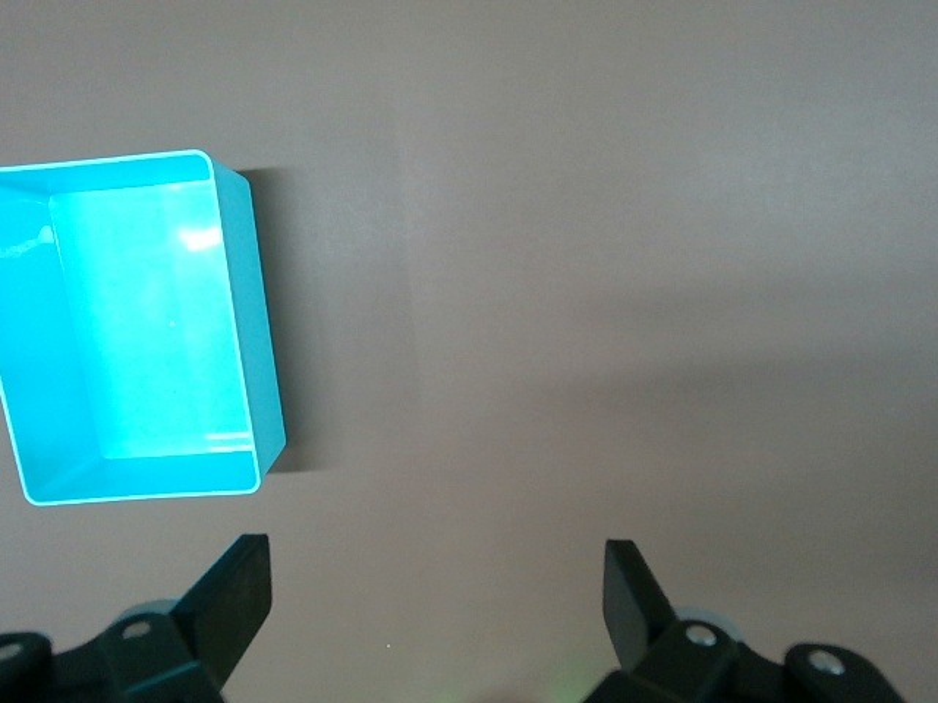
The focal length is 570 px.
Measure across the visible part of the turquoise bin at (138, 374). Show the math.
True size ≈ 32.6 cm
Opposite edges: (118, 157), (149, 496)
Size in the image = sqrt((149 - 118)^2 + (496 - 157)^2) = 340 px
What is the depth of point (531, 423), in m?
0.631
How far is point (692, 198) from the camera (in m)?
0.581
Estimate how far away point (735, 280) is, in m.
0.595
